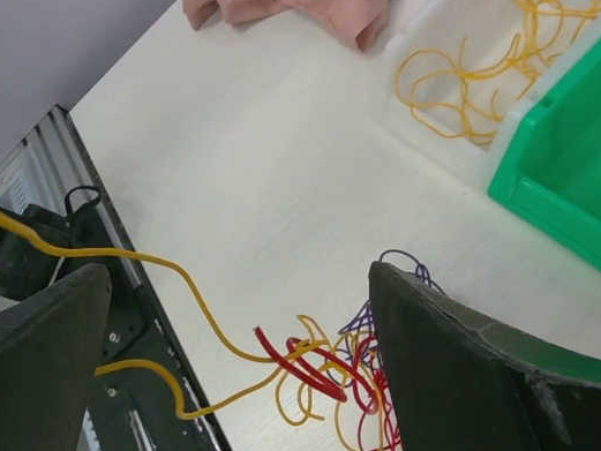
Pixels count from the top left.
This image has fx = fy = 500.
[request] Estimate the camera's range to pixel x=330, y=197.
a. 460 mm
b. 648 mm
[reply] a.
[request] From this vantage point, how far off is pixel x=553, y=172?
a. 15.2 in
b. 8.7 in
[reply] a.
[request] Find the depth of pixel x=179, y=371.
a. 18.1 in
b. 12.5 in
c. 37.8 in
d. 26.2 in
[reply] a.
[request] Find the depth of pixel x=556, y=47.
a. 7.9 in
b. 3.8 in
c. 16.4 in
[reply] c.
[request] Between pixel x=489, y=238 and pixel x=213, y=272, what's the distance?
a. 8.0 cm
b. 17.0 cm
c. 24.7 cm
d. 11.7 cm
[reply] c.
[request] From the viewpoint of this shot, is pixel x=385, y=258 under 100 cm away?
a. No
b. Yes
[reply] b.
